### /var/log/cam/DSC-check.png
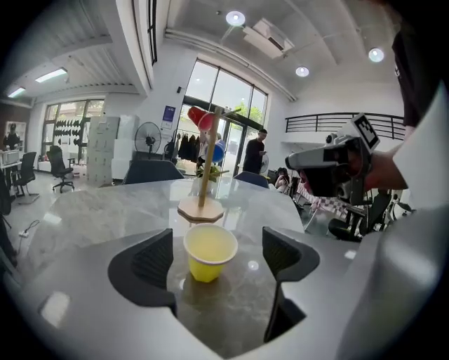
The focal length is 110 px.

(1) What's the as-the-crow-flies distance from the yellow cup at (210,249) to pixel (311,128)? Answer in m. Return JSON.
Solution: {"answer_m": 5.73}
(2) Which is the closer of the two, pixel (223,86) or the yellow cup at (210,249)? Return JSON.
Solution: {"answer": "yellow cup at (210,249)"}
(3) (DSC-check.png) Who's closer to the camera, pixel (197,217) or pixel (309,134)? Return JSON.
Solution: {"answer": "pixel (197,217)"}
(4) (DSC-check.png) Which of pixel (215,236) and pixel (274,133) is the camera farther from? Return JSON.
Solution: {"answer": "pixel (274,133)"}
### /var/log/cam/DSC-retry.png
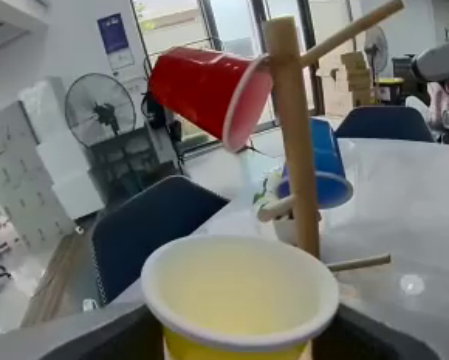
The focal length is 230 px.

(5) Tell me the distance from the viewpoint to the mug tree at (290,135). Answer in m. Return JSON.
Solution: {"answer_m": 0.15}
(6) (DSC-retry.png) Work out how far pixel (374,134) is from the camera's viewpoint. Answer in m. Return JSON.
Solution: {"answer_m": 0.77}
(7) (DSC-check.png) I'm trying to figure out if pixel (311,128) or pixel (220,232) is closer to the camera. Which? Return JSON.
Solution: {"answer": "pixel (220,232)"}
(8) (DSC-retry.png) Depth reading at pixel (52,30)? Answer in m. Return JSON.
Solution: {"answer_m": 2.25}
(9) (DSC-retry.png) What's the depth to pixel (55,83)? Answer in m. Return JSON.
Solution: {"answer_m": 2.34}
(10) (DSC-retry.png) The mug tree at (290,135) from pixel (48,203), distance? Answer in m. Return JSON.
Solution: {"answer_m": 3.30}
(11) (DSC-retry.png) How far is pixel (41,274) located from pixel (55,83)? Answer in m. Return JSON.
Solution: {"answer_m": 2.19}
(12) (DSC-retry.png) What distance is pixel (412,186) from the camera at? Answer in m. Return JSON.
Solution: {"answer_m": 0.45}
